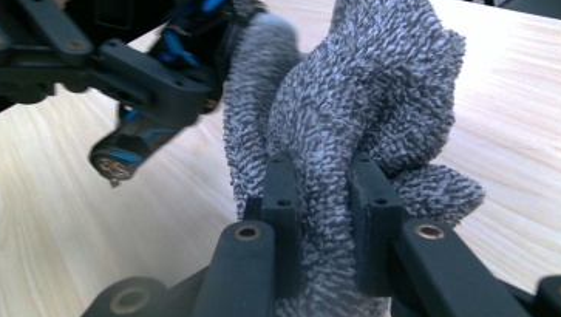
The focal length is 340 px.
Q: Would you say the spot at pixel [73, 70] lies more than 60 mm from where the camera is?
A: yes
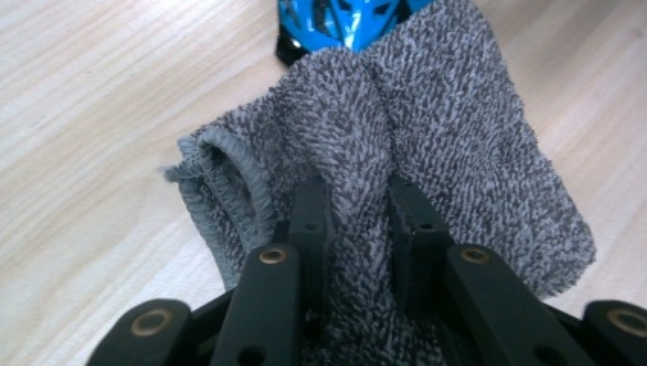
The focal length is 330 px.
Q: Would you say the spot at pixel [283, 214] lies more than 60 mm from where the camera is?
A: yes
